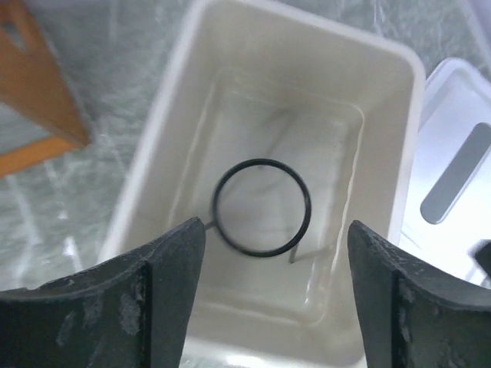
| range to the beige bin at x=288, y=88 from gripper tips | 11in |
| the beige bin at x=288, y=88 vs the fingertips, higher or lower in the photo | higher |
